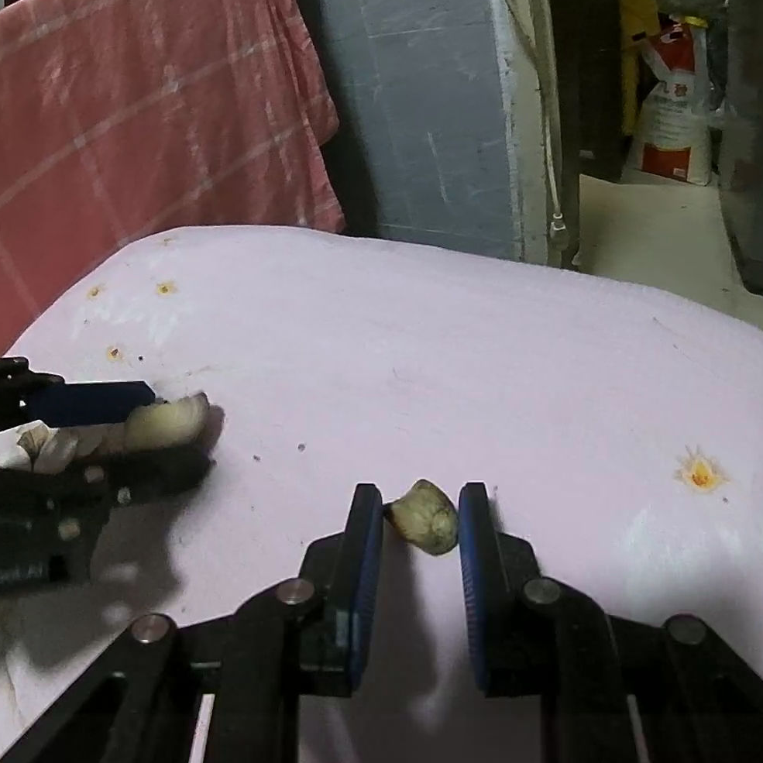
Query: Would a person carrying the sack over to the small brownish scrap have to move it toward the right or the left side of the photo?
Result: left
Query: is the small brownish scrap farther from the camera than the sack or closer? one word please
Result: closer
Query: in terms of distance from the camera, is the red checked cloth at <114, 107> farther or closer than the sack?
Result: closer
Query: Horizontally in the photo, is the path from the small brownish scrap to the red checked cloth at <114, 107> to the right or to the left?
Result: left
